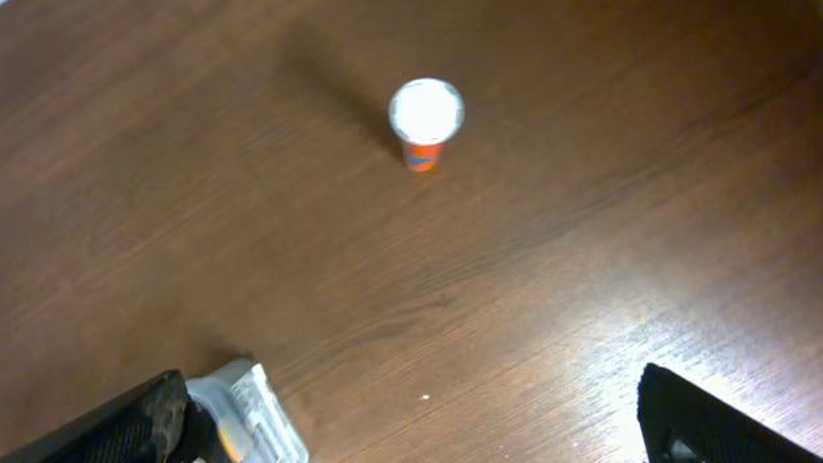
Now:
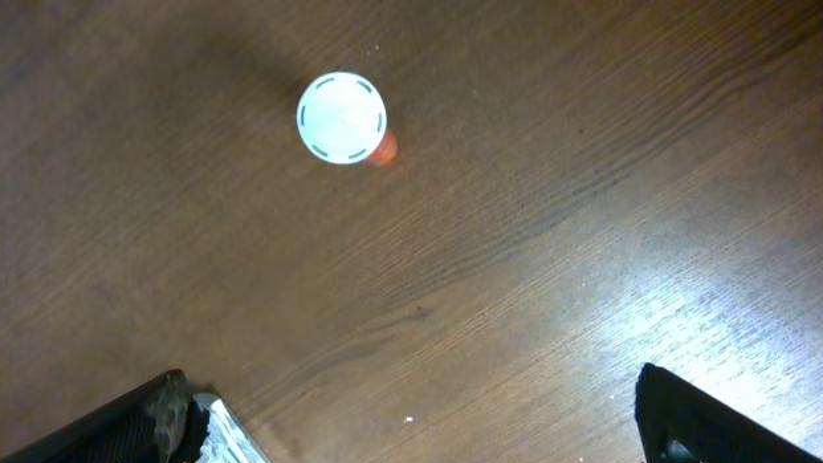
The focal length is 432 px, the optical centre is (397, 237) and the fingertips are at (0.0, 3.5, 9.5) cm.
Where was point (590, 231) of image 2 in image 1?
[590, 241]
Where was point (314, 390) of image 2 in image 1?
[343, 364]
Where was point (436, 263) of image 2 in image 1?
[461, 258]
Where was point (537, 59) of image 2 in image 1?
[555, 99]
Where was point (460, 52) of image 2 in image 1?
[494, 88]
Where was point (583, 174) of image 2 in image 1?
[587, 193]
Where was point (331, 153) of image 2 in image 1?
[413, 137]
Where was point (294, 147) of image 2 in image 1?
[352, 151]
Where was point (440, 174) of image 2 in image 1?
[470, 184]
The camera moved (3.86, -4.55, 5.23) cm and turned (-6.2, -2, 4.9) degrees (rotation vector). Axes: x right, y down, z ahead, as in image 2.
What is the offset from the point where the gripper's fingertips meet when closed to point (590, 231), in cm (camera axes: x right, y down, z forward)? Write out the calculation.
Match in image 1: (590, 241)
Lens distortion: small
Without the rotation = (590, 241) rotated by (6.2, 2, -4.9) degrees = (607, 176)
Shift in y = 176 - 231 = -55 px
Pixels from centre = 176 - 237 = -61 px
Depth = (focal length * move down - pixels from centre * move ahead) / shift = (432 * (-4.55) - (-61) * 5.23) / (-55) = (-1965.6 - (-319.03)) / (-55) = -1646.57 / (-55) = 29.9 cm
Right of the camera = (x - centre x) * depth / focal length = (590 - 397) * 29.9 / 432 = 13.4 cm
Down from the camera = (y - centre y) * depth / focal length = (231 - 237) * 29.9 / 432 = -0.4 cm
From the fingertips = (right, down, depth) - fingertips = (13.4, -0.4, 29.9) - (0.0, 3.5, 9.5) = (13.4, -3.9, 20.4) cm
Between the fingers? no
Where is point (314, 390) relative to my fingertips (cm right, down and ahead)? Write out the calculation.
Match in image 1: (343, 364)
Lens distortion: small
Without the rotation = (343, 364) rotated by (6.2, 2, -4.9) degrees = (368, 318)
Shift in y = 318 - 390 = -72 px
Pixels from centre = 318 - 237 = 81 px
Depth = (focal length * move down - pixels from centre * move ahead) / shift = (432 * (-4.55) - 81 * 5.23) / (-72) = (-1965.6 - 423.63) / (-72) = -2389.23 / (-72) = 33.2 cm
Right of the camera = (x - centre x) * depth / focal length = (314 - 397) * 33.2 / 432 = -6.4 cm
Down from the camera = (y - centre y) * depth / focal length = (390 - 237) * 33.2 / 432 = 11.8 cm
From the fingertips = (right, down, depth) - fingertips = (-6.4, 11.8, 33.2) - (0.0, 3.5, 9.5) = (-6.4, 8.3, 23.7) cm
Between the fingers? no
